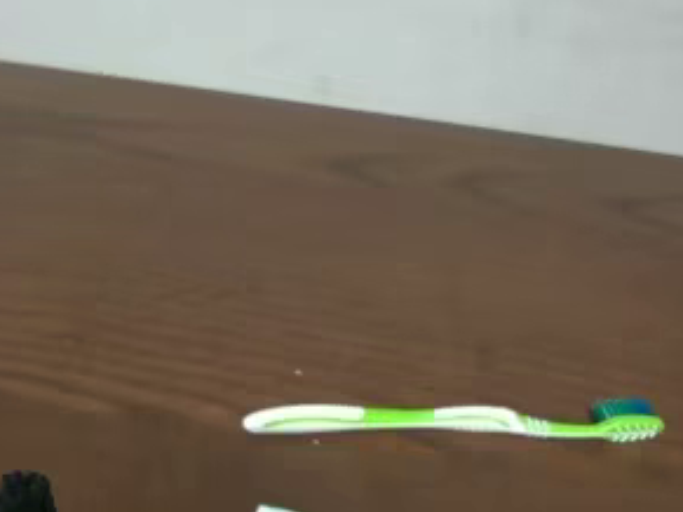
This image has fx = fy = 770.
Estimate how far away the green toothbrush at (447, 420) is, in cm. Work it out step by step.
Physical span ≈ 18.8 cm
Edges: (245, 420), (660, 420)
Apparent span = 660 − 245 = 415 px
Depth = focal length × physical span ÷ apparent span = 770 × 18.8 ÷ 415 = 34.9 cm
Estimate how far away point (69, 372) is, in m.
0.333
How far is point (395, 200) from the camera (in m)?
0.501
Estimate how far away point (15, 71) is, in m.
0.589
